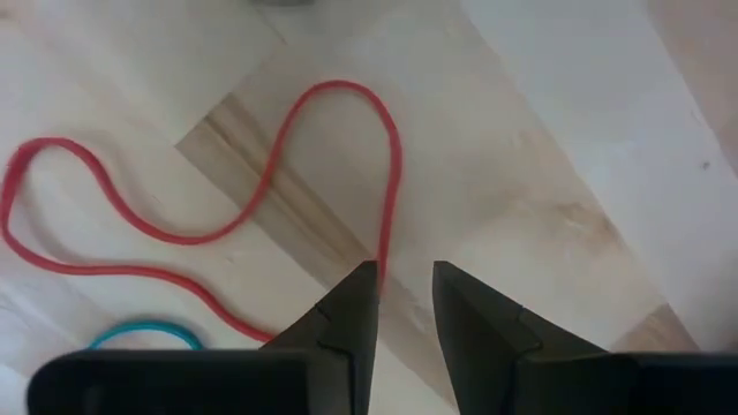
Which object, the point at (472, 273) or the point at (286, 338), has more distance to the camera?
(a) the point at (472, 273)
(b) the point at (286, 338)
a
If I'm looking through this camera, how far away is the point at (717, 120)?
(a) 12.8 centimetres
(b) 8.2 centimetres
a
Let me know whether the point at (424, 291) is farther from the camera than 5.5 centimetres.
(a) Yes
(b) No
a
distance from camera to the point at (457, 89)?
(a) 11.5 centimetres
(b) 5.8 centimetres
a
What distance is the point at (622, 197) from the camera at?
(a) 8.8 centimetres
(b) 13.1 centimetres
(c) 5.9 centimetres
b
